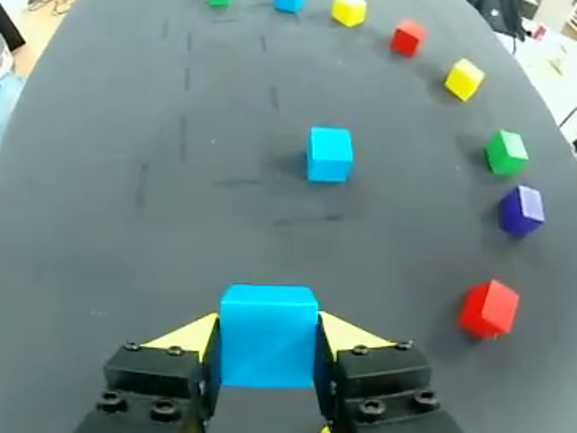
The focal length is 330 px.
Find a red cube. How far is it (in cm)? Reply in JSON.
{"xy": [492, 304], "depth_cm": 17.9}
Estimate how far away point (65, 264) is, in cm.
21.8
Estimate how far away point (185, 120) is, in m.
0.288
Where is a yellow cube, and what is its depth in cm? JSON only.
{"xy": [463, 81], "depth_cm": 30.0}
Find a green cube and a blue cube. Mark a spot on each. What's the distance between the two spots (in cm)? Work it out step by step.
Green cube: at (506, 149), depth ≈ 24.5 cm
Blue cube: at (331, 146), depth ≈ 23.9 cm
Offset across the image ≈ 17.2 cm
Depth offset = 24.5 - 23.9 = 0.6 cm
Distance = sqrt(offset across the image^2 + depth offset^2) = sqrt(17.2^2 + 0.6^2) = 17.2 cm
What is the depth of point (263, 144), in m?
0.275
